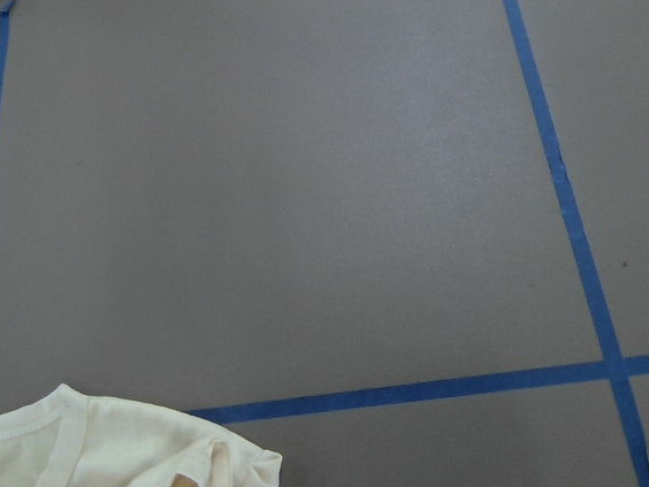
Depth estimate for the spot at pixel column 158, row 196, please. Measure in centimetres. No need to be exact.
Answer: 37 centimetres
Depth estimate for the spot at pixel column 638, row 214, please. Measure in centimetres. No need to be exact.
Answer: 32 centimetres
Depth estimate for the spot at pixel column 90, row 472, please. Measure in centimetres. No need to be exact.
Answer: 31 centimetres
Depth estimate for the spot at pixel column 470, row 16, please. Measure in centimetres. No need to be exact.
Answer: 39 centimetres
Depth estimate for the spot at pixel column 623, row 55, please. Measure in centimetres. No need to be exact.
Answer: 36 centimetres
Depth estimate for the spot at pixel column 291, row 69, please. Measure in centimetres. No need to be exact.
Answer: 39 centimetres
